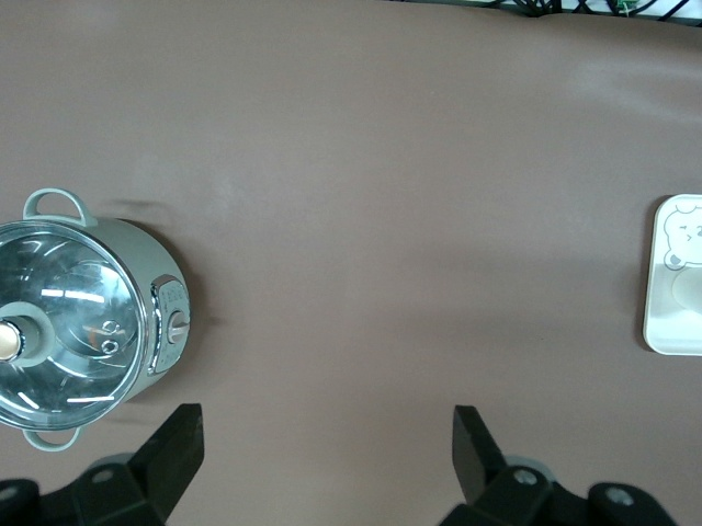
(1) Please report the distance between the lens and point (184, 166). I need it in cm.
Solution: 58
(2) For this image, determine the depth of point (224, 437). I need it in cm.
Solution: 62
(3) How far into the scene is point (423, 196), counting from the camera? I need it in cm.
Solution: 58
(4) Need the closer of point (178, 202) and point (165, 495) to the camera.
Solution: point (165, 495)
